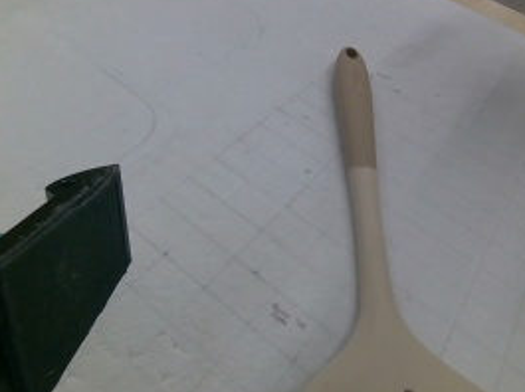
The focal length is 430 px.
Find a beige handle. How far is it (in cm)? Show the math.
Pixel: (351, 86)
Edge pixels: (337, 109), (371, 106)
Size in the image = √((371 − 337)² + (109 − 106)²) = 34 px
Physical size ≈ 2.1 cm
Distance from the camera = focal length × physical size ÷ size in the image = 430 × 2.1 ÷ 34 = 26.6 cm
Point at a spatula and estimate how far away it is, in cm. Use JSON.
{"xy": [383, 367], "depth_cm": 17.5}
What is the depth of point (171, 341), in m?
0.17
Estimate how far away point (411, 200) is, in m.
0.24
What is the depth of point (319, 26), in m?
0.35
